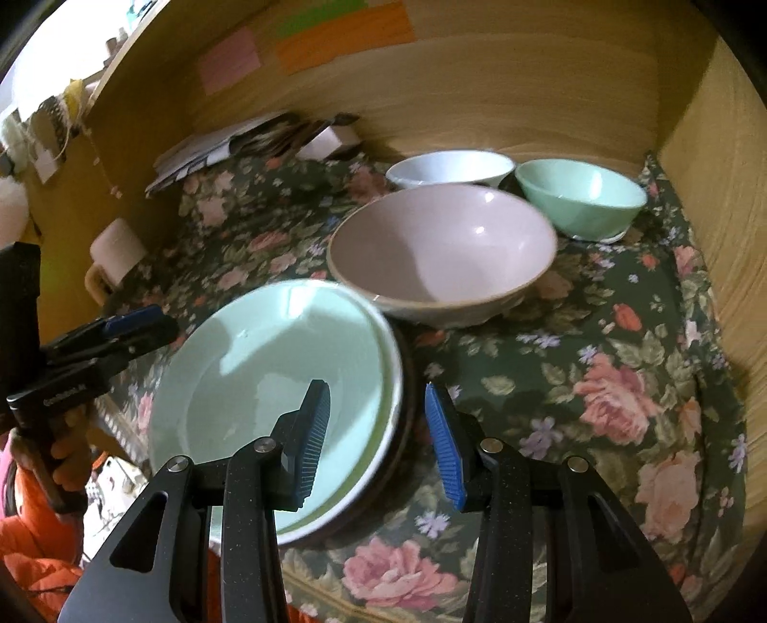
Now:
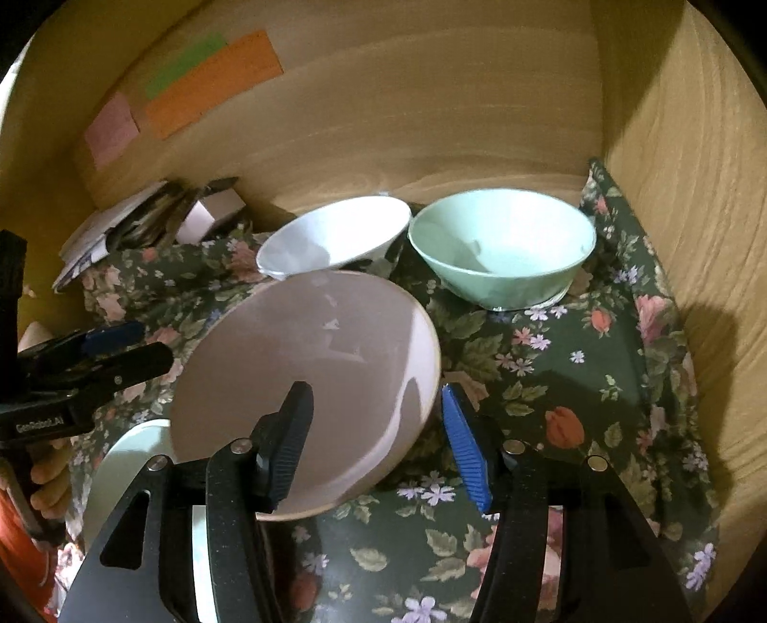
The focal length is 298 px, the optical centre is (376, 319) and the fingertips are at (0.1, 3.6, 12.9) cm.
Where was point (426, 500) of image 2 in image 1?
[538, 344]
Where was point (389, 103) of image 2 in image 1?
[500, 82]
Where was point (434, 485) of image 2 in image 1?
[543, 335]
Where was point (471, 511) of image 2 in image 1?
[571, 354]
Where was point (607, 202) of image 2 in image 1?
[657, 185]
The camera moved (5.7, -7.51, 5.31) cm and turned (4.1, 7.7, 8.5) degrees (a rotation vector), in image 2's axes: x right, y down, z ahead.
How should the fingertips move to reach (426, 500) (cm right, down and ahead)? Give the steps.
Match in image 1: (538, 344)
Lens distortion: too large to triangulate
Depth ≈ 12.6 cm
Right of the camera ≈ 2.5 cm
Down from the camera ≈ 9.0 cm
From the fingertips = (right, down, depth) - fingertips = (2.5, 9.0, 12.6) - (0.1, 3.6, 12.9) = (2.4, 5.4, -0.3) cm
Between the fingers? no
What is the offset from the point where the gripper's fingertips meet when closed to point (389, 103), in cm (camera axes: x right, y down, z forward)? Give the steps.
Match in image 1: (500, 82)
Lens distortion: too large to triangulate
Depth ≈ 22.4 cm
Right of the camera ≈ 1.2 cm
Down from the camera ≈ -20.1 cm
From the fingertips = (right, down, depth) - fingertips = (1.2, -20.1, 22.4) - (0.1, 3.6, 12.9) = (1.1, -23.7, 9.5) cm
Between the fingers? no
